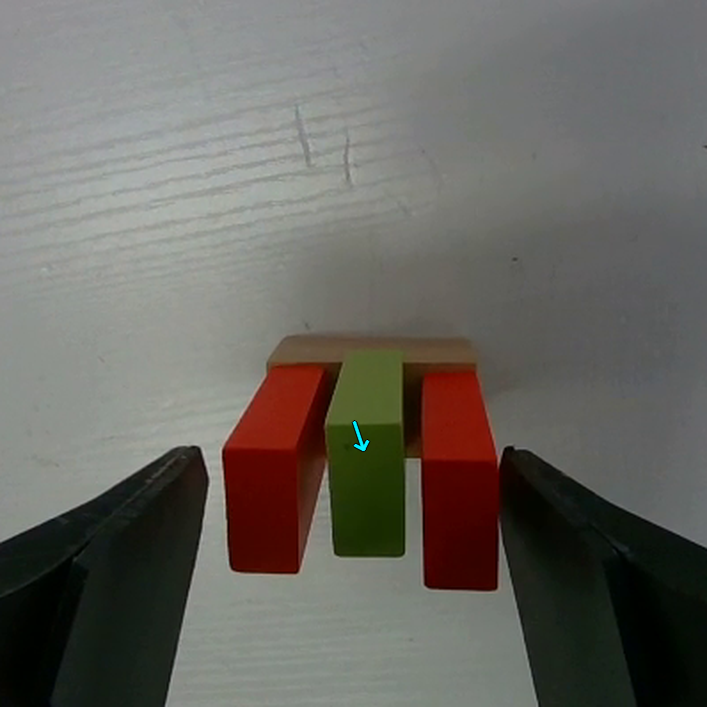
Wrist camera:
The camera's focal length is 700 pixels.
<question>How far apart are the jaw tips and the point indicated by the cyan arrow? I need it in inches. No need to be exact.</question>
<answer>approximately 1 in</answer>
